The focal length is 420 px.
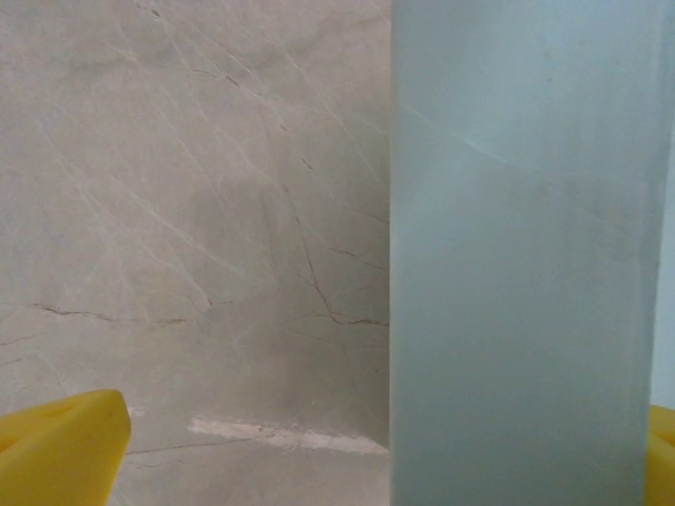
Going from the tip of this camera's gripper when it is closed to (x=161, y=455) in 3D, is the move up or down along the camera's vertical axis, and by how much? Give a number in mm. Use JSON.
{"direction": "down", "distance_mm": 40}

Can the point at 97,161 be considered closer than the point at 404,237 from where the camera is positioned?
No

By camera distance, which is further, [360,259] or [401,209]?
[360,259]

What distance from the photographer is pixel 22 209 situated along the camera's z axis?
13.6cm

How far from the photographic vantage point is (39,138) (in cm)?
13.5

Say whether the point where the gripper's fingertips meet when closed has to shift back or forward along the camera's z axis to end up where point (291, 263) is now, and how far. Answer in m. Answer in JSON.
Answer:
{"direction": "forward", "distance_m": 0.064}

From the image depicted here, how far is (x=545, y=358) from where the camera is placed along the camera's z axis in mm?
63

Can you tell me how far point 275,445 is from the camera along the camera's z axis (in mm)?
162

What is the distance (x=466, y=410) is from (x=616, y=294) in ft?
0.094

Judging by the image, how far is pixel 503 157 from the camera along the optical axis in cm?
6.2

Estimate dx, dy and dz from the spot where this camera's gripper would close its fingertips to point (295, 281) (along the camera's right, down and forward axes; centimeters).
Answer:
(-1.4, -2.5, 6.5)

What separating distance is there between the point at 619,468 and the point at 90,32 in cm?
18.0

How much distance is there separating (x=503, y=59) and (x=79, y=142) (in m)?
0.135

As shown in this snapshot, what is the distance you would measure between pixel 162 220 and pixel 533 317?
0.408ft

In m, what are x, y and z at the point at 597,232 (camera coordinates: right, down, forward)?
(0.039, -0.003, 0.060)

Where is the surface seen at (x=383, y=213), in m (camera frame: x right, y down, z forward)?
(0.020, -0.016, 0.163)

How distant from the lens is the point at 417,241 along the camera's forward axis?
2.59 inches

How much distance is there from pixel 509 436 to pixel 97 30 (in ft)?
0.538

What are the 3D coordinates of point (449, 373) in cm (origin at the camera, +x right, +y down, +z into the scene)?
(1.9, 1.9, 6.7)

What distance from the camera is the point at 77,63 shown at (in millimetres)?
135

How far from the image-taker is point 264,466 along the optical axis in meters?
0.162

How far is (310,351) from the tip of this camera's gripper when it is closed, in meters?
0.070

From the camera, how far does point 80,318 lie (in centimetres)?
14.3

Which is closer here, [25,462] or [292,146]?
[25,462]
